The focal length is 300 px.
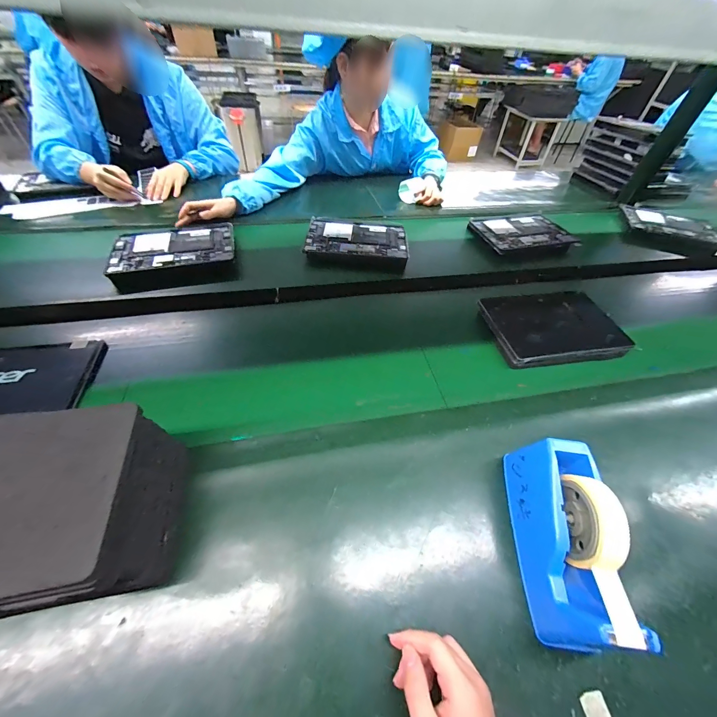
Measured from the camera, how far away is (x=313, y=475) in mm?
408

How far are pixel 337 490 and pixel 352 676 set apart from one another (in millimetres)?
175

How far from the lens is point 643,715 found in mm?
298

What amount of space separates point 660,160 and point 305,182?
3.655ft

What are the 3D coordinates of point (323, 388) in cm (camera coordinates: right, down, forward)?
(-5.9, 5.1, 51.3)

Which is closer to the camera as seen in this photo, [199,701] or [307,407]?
[199,701]

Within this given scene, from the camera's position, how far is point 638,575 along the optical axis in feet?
1.220

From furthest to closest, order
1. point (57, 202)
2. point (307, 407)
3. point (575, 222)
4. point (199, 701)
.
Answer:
point (575, 222) > point (57, 202) > point (307, 407) > point (199, 701)

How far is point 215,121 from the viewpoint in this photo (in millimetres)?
1040

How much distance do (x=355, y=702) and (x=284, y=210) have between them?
104.2cm

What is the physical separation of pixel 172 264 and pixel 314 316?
33.4 cm

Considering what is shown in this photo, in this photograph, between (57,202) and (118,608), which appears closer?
(118,608)

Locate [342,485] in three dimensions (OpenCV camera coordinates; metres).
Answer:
(-0.021, 0.170, 0.405)

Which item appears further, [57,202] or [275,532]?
[57,202]

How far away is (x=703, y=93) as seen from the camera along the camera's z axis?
2.675ft

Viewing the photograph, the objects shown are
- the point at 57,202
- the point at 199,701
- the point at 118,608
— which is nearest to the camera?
the point at 199,701

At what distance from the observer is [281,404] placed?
49.4 cm

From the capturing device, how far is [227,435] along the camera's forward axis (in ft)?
1.410

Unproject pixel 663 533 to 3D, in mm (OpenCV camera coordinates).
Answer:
(406, 233, 404)

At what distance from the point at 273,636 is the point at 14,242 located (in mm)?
1216

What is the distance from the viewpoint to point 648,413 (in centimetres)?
51.5

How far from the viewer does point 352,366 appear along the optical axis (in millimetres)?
531

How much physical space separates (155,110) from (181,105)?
0.256 feet
